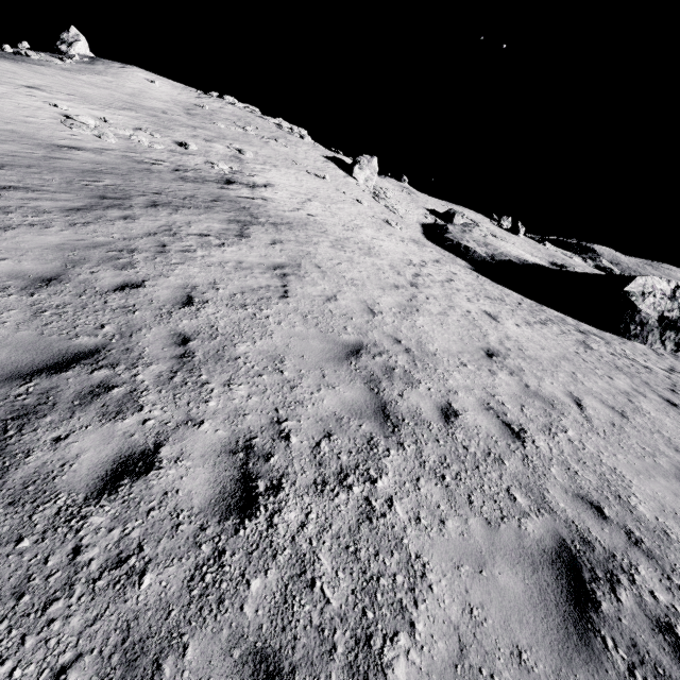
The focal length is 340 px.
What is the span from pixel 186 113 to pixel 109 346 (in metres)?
39.0

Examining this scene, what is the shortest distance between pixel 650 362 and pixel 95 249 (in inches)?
979

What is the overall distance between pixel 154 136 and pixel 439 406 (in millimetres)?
25518

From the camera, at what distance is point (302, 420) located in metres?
4.14

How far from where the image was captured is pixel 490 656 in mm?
2396

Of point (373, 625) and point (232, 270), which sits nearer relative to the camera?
point (373, 625)

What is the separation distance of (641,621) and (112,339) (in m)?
6.39

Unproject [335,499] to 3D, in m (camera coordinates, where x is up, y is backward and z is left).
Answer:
(-1.53, -3.26, 0.05)

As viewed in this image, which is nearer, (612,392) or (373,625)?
(373,625)

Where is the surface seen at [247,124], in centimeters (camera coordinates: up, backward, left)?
(2474, -3909, 1069)

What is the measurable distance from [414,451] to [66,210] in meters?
9.81

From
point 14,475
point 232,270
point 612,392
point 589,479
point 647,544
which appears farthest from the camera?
point 612,392

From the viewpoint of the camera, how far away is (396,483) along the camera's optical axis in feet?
12.0

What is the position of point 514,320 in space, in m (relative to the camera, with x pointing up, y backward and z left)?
(0.81, -13.96, -7.18)

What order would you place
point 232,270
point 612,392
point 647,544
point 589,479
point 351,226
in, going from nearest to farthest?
1. point 647,544
2. point 589,479
3. point 232,270
4. point 612,392
5. point 351,226

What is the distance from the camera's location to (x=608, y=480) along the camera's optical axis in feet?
15.7

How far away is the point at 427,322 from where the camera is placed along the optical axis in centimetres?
909

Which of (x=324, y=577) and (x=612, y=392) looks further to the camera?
(x=612, y=392)

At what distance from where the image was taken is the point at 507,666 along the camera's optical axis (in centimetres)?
236

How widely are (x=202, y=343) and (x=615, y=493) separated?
608 centimetres

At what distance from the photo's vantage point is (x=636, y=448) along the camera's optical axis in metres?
6.04

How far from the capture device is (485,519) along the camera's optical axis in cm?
354

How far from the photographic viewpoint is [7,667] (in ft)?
6.03
